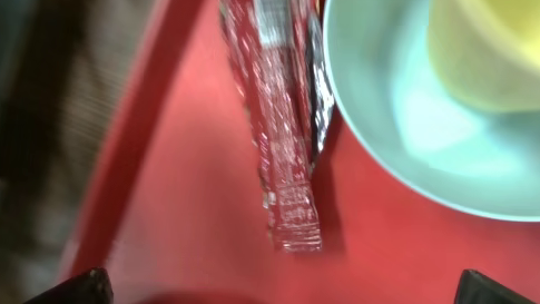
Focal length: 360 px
depth to the point at [326, 118] (cm) = 16
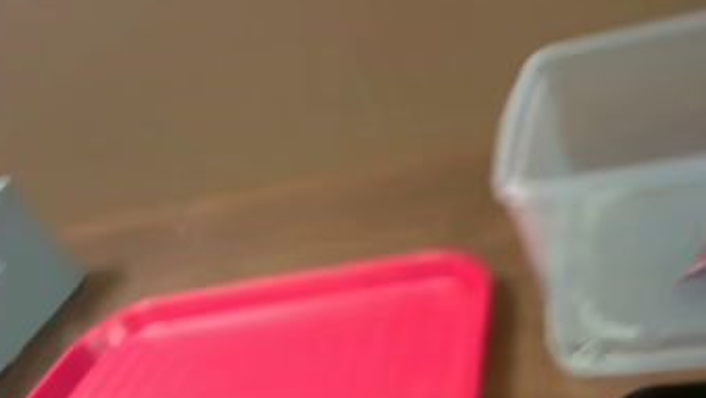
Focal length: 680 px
depth to the point at [692, 263] (cm) = 28
